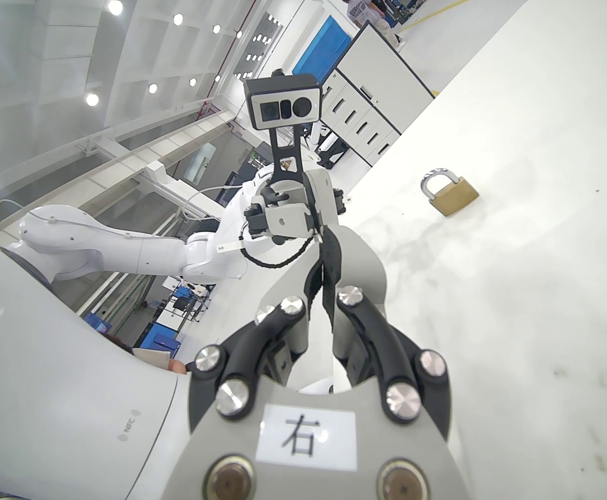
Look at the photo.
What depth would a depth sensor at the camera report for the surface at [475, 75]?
It's roughly 14.7 inches from the lens.
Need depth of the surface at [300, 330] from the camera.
It's about 3.4 inches away.
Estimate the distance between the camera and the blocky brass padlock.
Approximately 10.2 inches.
